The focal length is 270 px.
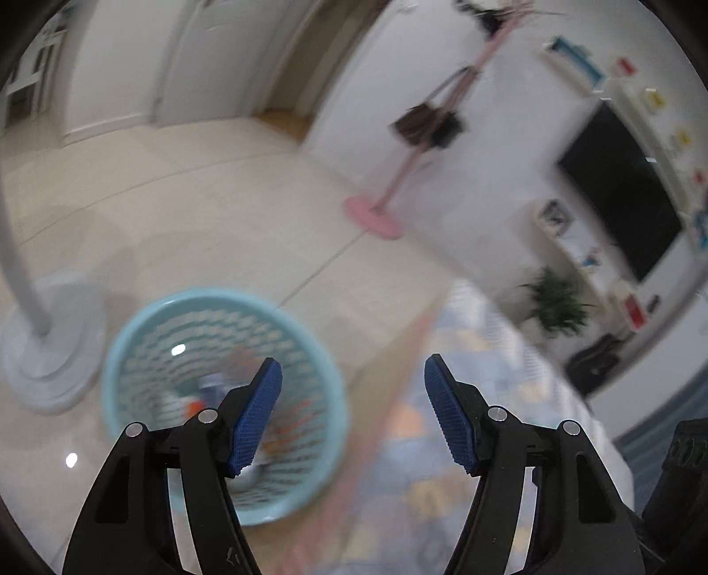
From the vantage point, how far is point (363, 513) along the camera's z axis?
164mm

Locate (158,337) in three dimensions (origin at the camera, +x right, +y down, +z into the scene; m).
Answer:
(-0.239, 0.055, 0.268)

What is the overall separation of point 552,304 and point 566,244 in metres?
0.407

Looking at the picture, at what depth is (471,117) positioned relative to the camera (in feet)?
3.930

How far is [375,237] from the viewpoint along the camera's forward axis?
136.1cm

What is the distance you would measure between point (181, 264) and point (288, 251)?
393mm

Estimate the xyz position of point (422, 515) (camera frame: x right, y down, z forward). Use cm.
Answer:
(6.2, 20.0, 17.8)

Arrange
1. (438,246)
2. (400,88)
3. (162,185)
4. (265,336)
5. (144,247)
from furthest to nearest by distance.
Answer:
(438,246)
(400,88)
(162,185)
(144,247)
(265,336)

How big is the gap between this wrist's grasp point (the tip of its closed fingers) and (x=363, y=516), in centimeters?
14.7

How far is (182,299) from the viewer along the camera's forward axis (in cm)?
28.0

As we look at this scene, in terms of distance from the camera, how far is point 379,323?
94.3cm

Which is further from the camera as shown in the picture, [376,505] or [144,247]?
[144,247]

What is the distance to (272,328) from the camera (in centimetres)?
35.0

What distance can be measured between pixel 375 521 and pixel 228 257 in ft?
2.682

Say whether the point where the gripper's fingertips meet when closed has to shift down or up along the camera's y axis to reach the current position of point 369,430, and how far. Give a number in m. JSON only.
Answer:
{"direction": "down", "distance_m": 0.113}

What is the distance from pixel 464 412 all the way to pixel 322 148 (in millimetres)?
1857

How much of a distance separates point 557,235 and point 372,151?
4.117ft

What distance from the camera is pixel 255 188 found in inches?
44.78

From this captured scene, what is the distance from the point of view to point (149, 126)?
1.080 metres

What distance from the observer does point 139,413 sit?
0.226m

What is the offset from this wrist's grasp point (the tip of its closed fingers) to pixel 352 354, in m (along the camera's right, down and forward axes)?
(-0.006, 0.148, 0.664)

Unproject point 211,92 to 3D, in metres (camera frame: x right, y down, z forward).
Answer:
(-0.966, -1.356, 1.279)

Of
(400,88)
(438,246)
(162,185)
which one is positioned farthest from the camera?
(438,246)

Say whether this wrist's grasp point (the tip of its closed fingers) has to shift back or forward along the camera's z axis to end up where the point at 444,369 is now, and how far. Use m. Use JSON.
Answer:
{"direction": "back", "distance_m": 0.032}

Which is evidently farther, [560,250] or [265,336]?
[560,250]

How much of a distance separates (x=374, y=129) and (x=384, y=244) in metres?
0.754
